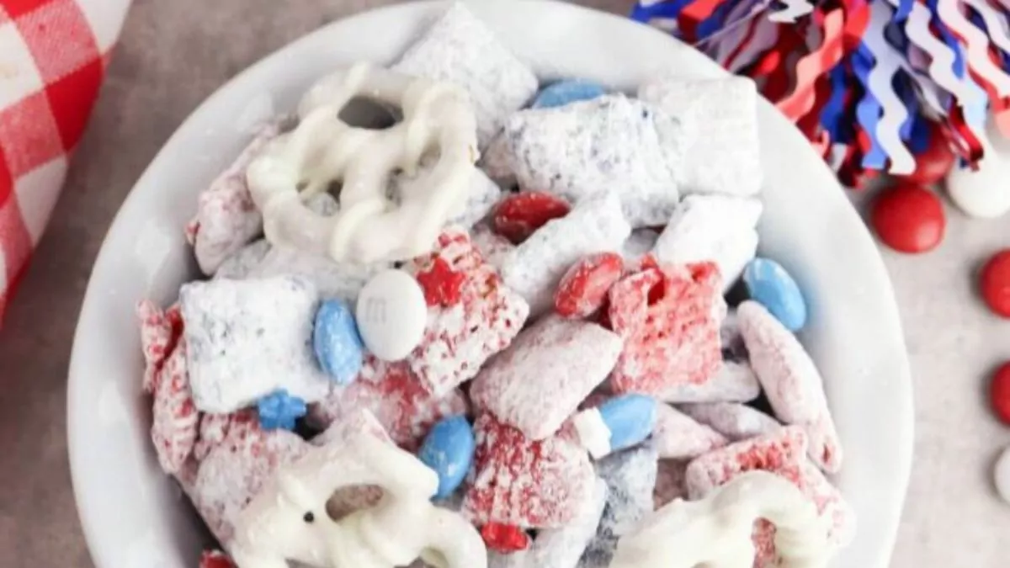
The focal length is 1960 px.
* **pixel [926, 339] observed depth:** 379 mm.
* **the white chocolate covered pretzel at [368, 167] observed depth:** 307 mm.
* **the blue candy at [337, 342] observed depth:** 303 mm.
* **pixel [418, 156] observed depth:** 312 mm.
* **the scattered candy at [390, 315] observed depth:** 301 mm.
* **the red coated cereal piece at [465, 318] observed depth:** 305 mm.
